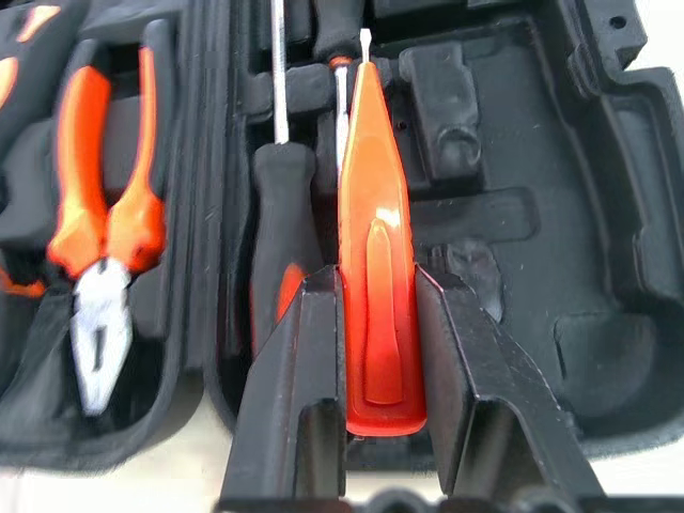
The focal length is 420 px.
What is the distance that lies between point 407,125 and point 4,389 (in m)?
0.156

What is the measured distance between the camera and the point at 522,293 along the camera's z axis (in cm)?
13.0

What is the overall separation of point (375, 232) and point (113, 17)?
158 millimetres

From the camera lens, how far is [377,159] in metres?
0.100

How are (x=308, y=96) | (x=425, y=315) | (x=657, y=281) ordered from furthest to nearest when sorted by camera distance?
(x=308, y=96) > (x=657, y=281) > (x=425, y=315)

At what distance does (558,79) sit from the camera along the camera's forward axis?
14.3 centimetres

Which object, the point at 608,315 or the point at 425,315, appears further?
the point at 608,315

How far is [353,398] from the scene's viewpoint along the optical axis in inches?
3.20

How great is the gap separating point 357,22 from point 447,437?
145 mm

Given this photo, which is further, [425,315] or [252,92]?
[252,92]

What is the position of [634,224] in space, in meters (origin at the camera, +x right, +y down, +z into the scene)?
(0.084, -0.010, 0.120)

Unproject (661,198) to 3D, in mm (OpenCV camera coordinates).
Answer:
(89, -17, 116)

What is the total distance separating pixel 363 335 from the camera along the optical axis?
8.4 centimetres

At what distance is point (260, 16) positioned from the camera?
165 mm

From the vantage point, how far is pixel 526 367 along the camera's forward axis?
6.3cm

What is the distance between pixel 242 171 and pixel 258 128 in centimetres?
2.0

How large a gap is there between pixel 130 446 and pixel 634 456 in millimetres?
141

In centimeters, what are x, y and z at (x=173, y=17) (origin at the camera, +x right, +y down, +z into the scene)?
(-6.5, -9.2, 16.0)

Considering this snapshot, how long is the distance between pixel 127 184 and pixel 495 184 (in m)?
0.131

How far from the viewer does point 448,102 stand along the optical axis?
135 millimetres

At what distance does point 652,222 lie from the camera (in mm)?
117

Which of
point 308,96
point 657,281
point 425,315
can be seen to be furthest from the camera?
point 308,96

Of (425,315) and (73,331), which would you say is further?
(73,331)
